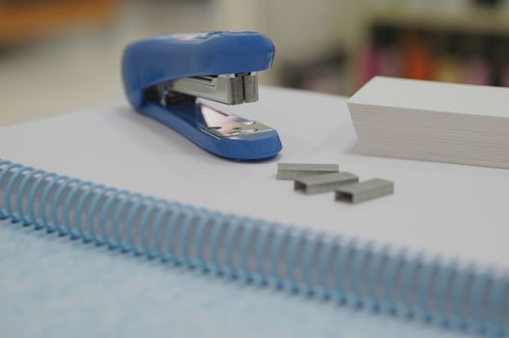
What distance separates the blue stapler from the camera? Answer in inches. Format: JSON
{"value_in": 20}
